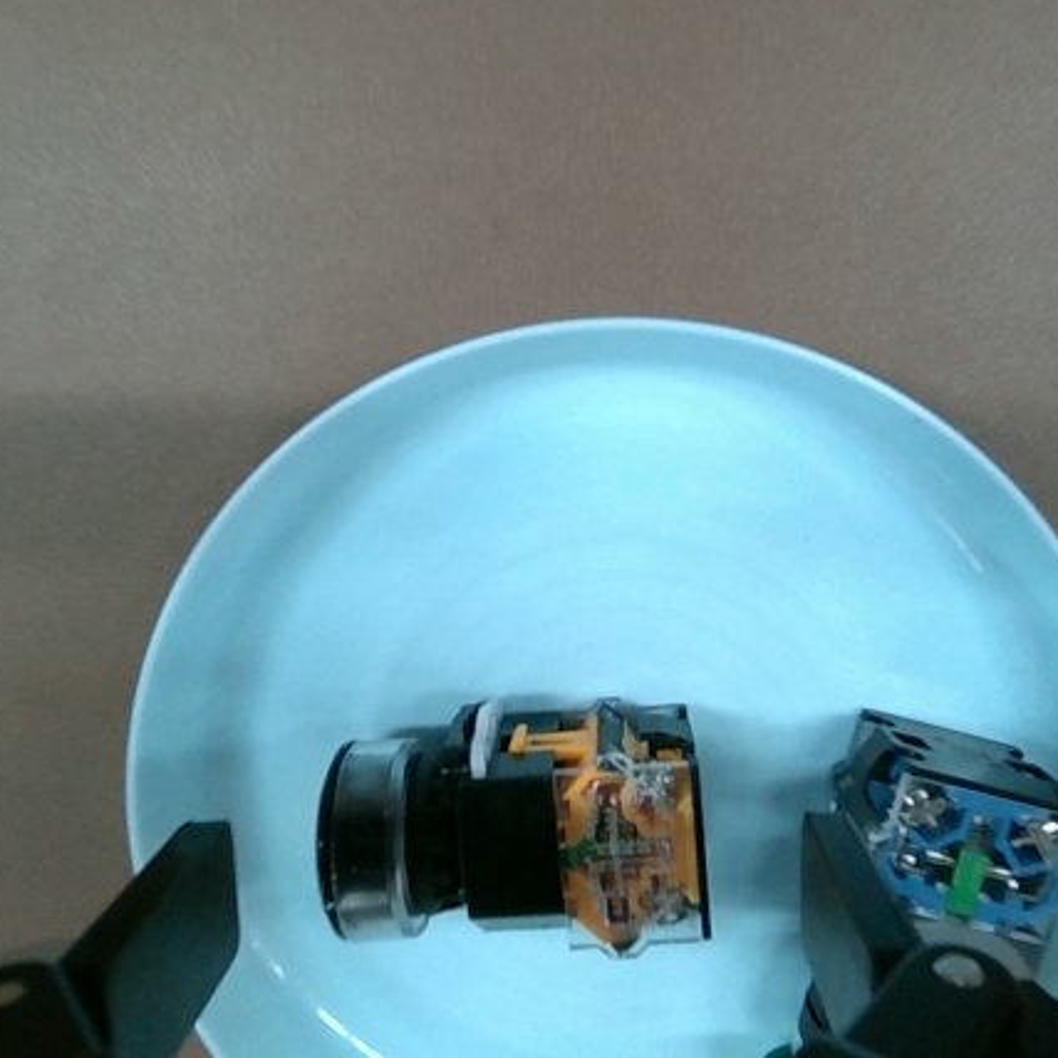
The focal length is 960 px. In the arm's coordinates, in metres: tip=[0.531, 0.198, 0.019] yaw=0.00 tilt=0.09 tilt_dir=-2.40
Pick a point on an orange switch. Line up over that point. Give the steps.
Orange switch: at (531, 851)
Where the gripper would land: (525, 837)
Error right in the picture ≈ 0.001 m
Error up in the picture ≈ -0.002 m
Picture right, in the arm's axes = (cos(yaw), sin(yaw)) = (cos(0.00), sin(0.00)) = (1.000, 0.000)
Picture up, in the arm's axes = (-sin(yaw), cos(yaw)) = (0.000, 1.000)
Move = error right × picture right + error up × picture up = 0.001 × (1.000, 0.000) + (-0.002) × (0.000, 1.000) = (0.001, -0.002) m
Goal = tip + move = (0.531, 0.198) + (0.001, -0.002) = (0.532, 0.196) m
Length of the move = √(0.001² + (-0.002)²) = 0.002 m
Lined up to begin with (within 0.02 m)? 0.002 < 0.02, so yes
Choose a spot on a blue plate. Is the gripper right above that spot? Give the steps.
Blue plate: at (603, 464)
Where the gripper would land: (525, 837)
Error right in the picture ≈ 0.013 m
Error up in the picture ≈ 0.061 m
Picture right, in the arm's axes = (cos(yaw), sin(yaw)) = (cos(0.00), sin(0.00)) = (1.000, 0.000)
Picture up, in the arm's axes = (-sin(yaw), cos(yaw)) = (0.000, 1.000)
Move = error right × picture right + error up × picture up = 0.013 × (1.000, 0.000) + 0.061 × (0.000, 1.000) = (0.013, 0.061) m
Goal = tip + move = (0.531, 0.198) + (0.013, 0.061) = (0.544, 0.259) m
Length of the move = √(0.013² + 0.061²) = 0.062 m
Lined up (within 0.02 m)? 0.062 ≥ 0.02, so no
